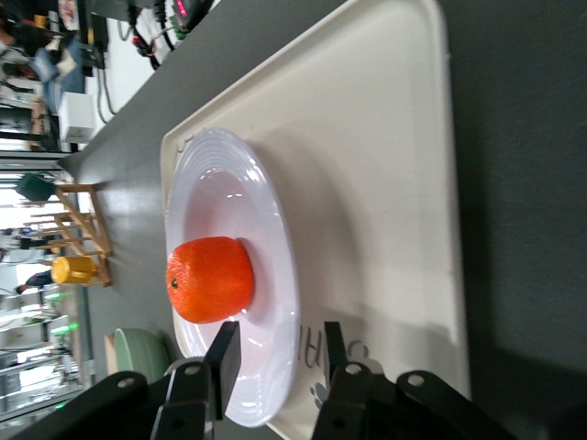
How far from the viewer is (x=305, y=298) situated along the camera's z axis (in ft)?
0.777

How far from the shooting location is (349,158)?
19.6 centimetres

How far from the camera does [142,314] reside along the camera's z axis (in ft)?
2.052

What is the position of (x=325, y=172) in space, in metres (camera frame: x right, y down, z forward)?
(0.017, -0.029, 0.213)

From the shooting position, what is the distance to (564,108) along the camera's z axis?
0.119 m

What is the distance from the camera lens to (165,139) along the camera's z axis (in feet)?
1.392

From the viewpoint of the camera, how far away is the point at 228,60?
31.0 centimetres

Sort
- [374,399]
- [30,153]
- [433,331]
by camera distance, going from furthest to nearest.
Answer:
[30,153] → [433,331] → [374,399]

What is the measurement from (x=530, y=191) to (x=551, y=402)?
78mm

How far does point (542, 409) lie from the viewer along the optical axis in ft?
0.433

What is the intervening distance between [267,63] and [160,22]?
0.262 metres

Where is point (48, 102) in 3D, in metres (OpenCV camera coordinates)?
(-0.777, -0.374, 1.101)

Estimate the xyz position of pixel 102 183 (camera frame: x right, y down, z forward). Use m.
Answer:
(-0.477, -0.093, 0.867)

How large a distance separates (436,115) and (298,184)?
10.4 centimetres

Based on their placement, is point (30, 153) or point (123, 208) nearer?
point (123, 208)

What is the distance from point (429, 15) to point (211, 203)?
0.681 feet

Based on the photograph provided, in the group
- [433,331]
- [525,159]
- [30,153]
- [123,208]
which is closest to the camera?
[525,159]

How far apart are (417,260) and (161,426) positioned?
0.122 m

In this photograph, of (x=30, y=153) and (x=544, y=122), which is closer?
(x=544, y=122)

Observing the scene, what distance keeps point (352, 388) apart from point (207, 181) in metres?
0.212

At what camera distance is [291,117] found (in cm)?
23.8

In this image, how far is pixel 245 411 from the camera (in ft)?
0.786

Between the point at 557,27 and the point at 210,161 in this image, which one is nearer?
the point at 557,27
